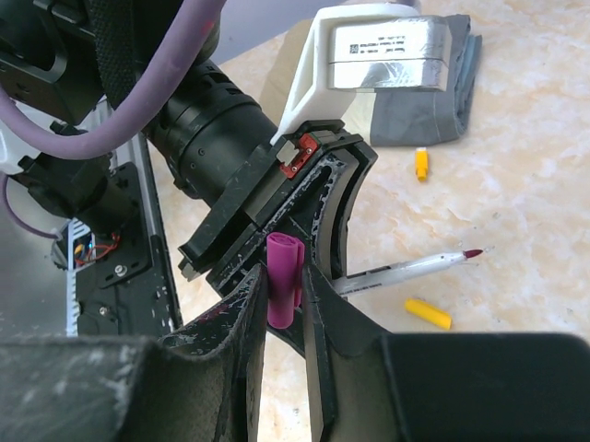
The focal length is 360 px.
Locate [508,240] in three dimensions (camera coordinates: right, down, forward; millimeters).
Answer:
(202, 16, 338)

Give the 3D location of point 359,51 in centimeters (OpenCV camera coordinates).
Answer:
(2.4, -6.3, 13.0)

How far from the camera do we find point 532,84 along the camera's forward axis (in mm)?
424

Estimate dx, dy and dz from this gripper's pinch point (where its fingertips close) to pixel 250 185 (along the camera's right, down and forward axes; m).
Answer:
(-0.016, -0.037, 0.010)

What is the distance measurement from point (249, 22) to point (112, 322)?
554 mm

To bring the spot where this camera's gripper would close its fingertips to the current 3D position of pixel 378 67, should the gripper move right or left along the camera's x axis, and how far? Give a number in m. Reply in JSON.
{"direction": "right", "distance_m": 0.034}

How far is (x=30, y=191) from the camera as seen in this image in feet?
1.209

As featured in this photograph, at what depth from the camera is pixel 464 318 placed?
0.314 m

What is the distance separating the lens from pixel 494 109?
0.420m

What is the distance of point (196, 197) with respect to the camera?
22.2cm

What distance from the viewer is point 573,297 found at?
11.76 inches

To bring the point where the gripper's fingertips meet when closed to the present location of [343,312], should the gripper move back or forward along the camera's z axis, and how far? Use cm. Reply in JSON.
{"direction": "back", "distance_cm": 5.6}

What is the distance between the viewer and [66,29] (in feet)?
0.541

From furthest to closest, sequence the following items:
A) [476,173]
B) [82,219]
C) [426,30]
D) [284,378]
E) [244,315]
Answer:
[82,219] → [476,173] → [284,378] → [426,30] → [244,315]

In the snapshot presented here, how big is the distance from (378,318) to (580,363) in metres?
0.315

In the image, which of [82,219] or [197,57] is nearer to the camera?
[197,57]

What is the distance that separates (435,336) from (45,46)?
8.62 inches

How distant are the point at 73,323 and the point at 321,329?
17.33 inches

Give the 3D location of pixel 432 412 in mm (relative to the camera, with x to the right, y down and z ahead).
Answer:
(12, 16, 31)

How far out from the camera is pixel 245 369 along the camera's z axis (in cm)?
8.1

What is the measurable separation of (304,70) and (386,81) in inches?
1.24

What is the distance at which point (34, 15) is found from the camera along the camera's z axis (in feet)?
0.552

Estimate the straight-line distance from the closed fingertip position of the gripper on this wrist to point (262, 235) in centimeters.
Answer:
2.9

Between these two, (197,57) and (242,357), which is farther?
(197,57)

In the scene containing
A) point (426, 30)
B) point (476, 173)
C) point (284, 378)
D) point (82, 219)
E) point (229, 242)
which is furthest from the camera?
point (82, 219)

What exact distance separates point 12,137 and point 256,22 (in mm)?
475
